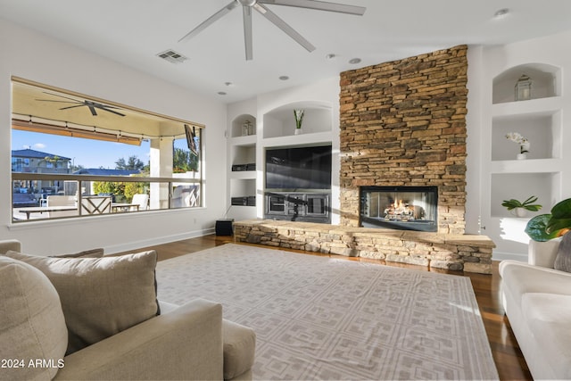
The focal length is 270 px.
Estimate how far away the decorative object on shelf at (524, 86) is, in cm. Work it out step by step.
Endpoints: (523, 74), (523, 100)
Real size ≈ 36.5 cm
Apparent size = 100 - 74 = 26 px
Depth = focal length × real size / apparent size = 270 × 36.5 / 26 = 379.0 cm
